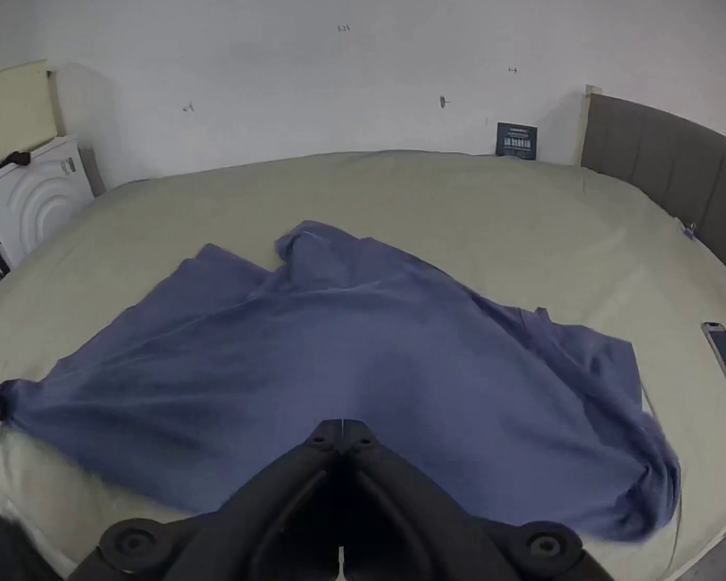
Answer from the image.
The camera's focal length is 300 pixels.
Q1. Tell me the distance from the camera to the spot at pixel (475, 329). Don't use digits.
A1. Twenty-nine centimetres

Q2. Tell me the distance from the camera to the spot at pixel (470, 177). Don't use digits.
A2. Sixty-nine centimetres

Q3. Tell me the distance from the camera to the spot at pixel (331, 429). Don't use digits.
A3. Ten centimetres

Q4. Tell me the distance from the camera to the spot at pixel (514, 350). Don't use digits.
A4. Twenty-seven centimetres

